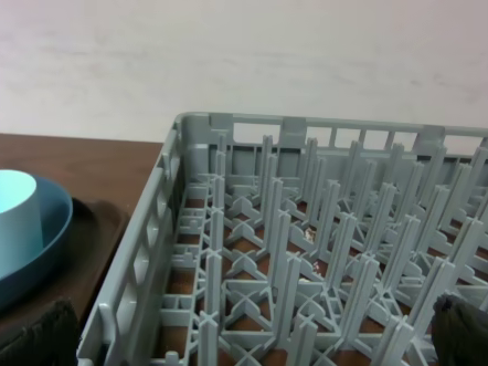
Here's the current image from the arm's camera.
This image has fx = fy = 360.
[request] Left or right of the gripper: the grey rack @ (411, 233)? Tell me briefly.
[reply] Right, that's it.
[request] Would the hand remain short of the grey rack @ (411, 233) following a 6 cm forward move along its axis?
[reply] Yes.
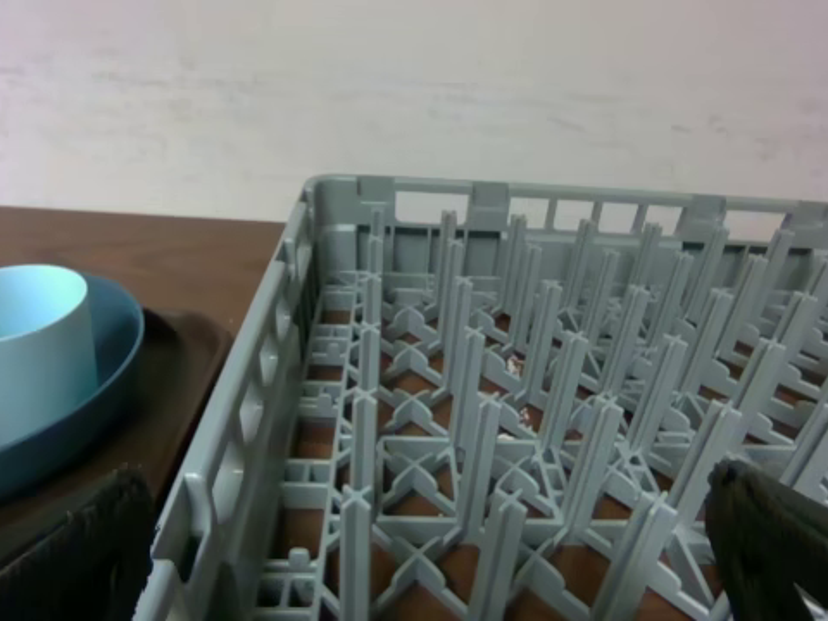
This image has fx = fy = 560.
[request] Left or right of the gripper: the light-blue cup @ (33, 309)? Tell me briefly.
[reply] Left, that's it.
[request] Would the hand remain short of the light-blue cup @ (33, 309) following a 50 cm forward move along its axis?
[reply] No.
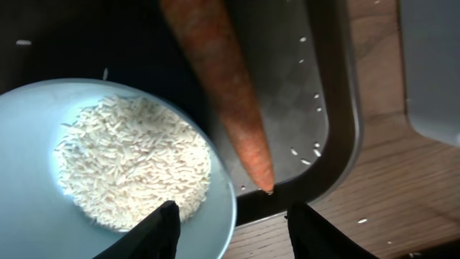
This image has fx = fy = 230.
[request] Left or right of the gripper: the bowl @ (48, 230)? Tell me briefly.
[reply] Left, that's it.
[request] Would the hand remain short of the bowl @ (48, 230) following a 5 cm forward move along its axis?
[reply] No.
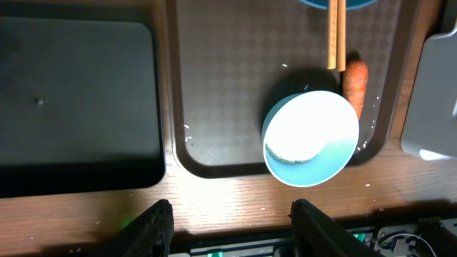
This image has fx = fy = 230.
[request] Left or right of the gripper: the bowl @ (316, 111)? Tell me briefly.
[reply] Right, that's it.
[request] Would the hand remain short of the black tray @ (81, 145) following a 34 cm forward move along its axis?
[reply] No.
